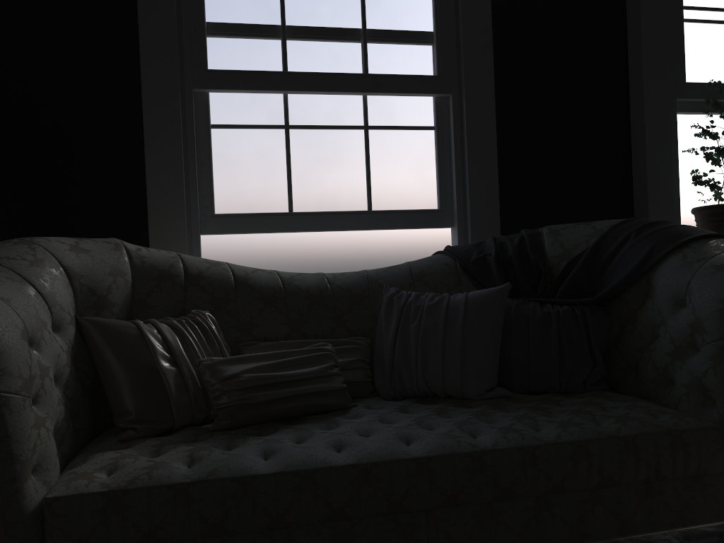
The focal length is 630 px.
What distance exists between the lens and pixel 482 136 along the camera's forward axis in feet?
11.2

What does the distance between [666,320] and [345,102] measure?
6.43 ft

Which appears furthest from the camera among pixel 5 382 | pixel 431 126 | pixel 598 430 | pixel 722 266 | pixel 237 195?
pixel 431 126

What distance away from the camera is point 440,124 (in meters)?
3.45

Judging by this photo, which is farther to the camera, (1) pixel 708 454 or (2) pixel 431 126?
(2) pixel 431 126

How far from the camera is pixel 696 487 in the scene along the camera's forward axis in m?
1.95

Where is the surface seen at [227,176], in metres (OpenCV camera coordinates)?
(-0.69, -0.55, 3.23)

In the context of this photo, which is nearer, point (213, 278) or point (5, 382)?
point (5, 382)

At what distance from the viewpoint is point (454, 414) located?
85.4 inches

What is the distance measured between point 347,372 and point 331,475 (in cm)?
77

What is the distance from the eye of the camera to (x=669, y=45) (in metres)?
3.70

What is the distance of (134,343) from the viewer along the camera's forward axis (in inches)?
83.9

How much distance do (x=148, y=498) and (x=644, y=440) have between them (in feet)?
4.73

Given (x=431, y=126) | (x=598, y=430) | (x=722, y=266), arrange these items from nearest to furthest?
1. (x=598, y=430)
2. (x=722, y=266)
3. (x=431, y=126)

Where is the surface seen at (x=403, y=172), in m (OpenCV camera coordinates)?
(0.23, -0.61, 3.44)

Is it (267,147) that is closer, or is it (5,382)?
(5,382)

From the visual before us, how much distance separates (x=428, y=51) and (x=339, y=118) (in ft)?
2.01

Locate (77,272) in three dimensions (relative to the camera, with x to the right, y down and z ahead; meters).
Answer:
(-1.00, -0.04, 2.20)

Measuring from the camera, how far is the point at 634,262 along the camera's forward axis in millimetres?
2447

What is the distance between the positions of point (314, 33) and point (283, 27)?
0.54 feet

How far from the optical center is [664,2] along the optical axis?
3.66 m

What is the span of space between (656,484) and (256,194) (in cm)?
225

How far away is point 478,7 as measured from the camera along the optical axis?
341 centimetres
